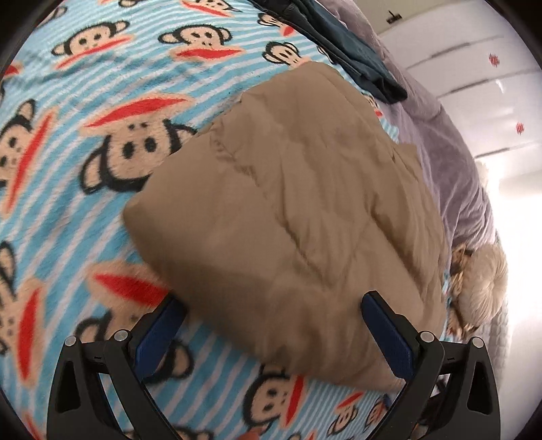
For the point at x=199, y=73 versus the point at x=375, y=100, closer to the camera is the point at x=199, y=73.
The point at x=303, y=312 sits 10.0 cm from the camera.
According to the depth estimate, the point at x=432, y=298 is 16.0 cm from the camera.
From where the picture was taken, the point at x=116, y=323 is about 8.2 cm away.
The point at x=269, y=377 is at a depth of 13.3 cm.
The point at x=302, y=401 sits 14.8 cm from the camera.
